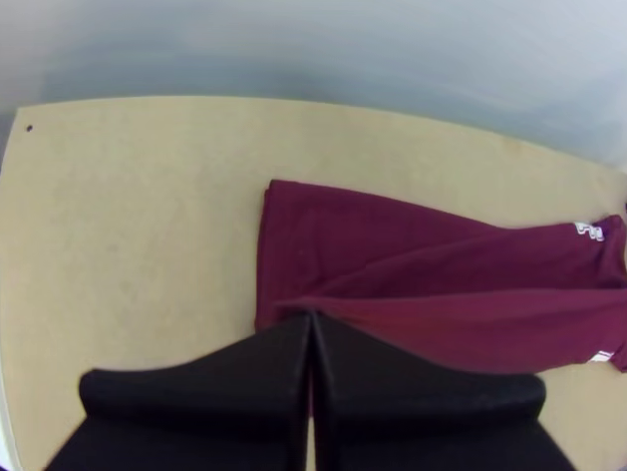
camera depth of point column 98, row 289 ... 221mm
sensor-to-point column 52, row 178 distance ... 228mm
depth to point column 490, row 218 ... 354mm
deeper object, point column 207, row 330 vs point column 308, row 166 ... point column 308, row 166
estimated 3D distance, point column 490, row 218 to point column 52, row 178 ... 443mm
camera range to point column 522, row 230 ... 358mm
